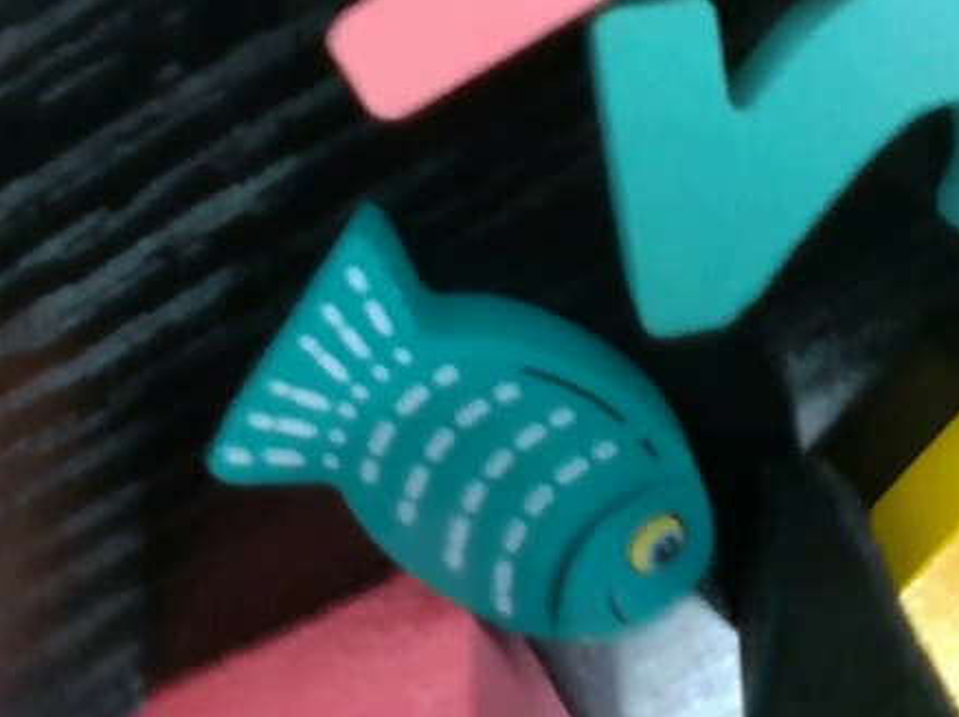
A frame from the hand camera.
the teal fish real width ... 0.024 m
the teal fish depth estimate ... 0.104 m
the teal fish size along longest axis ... 0.039 m
